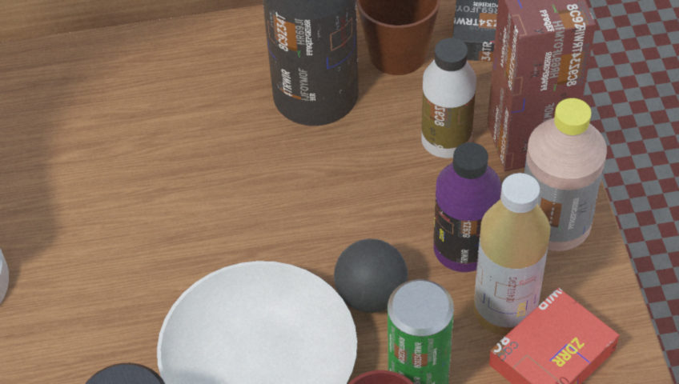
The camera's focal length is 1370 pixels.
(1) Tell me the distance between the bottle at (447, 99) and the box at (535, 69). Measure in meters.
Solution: 0.10
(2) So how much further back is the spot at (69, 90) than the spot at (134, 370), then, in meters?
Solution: 0.32
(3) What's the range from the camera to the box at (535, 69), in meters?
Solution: 1.22
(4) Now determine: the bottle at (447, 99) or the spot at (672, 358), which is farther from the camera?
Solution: spot at (672, 358)
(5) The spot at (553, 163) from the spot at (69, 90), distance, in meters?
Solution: 0.52
